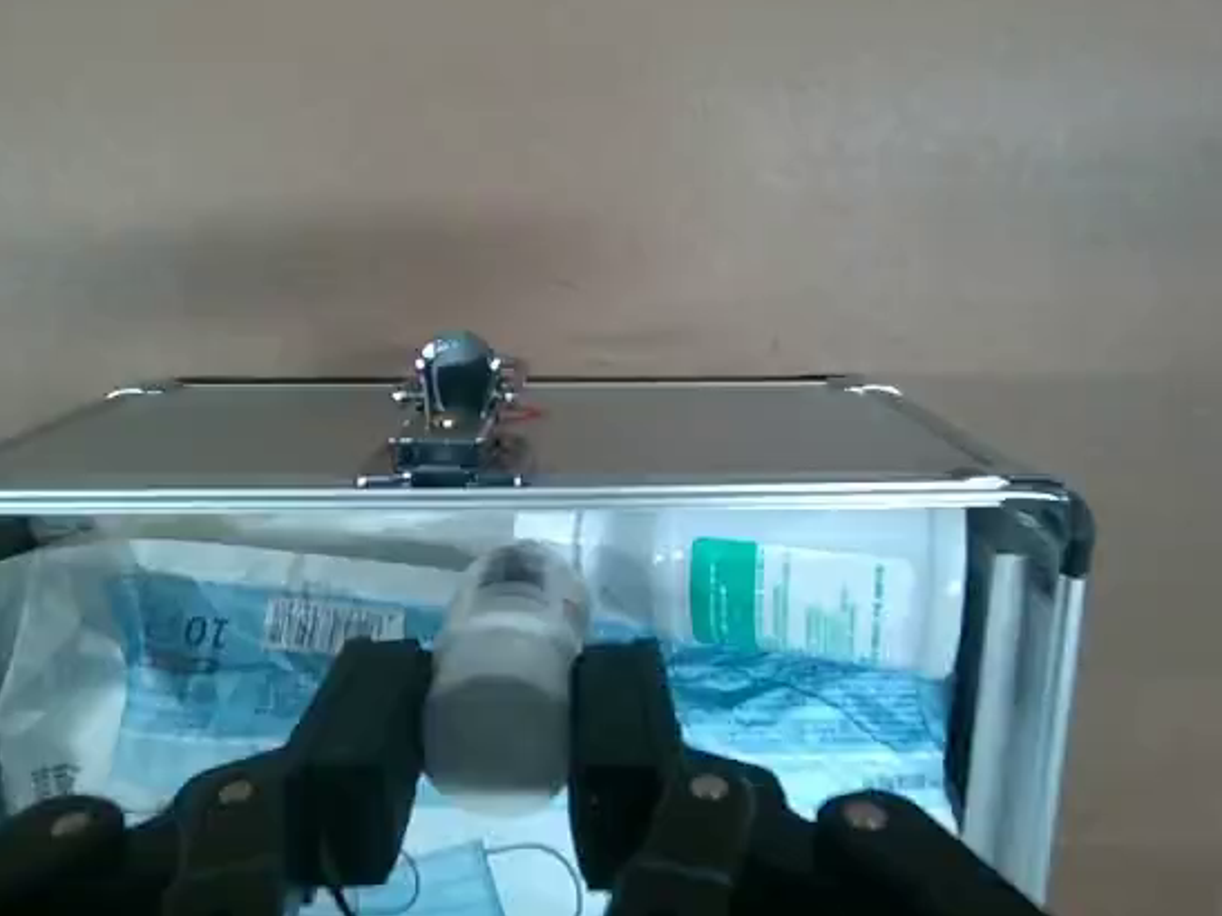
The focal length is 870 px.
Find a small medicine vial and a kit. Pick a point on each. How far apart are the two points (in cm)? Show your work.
Small medicine vial: at (499, 666), depth ~ 12.8 cm
Kit: at (481, 463), depth ~ 17.5 cm
Difference across the image ~ 2.8 cm
Depth difference = 17.5 - 12.8 = 4.7 cm
Straight-line distance = sqrt(difference across the image**2 + depth difference**2) = sqrt(2.8**2 + 4.7**2) = 5.5 cm
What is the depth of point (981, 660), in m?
0.181
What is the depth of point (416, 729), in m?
0.127
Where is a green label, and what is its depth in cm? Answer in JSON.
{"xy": [794, 586], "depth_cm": 18.3}
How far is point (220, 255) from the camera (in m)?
0.278
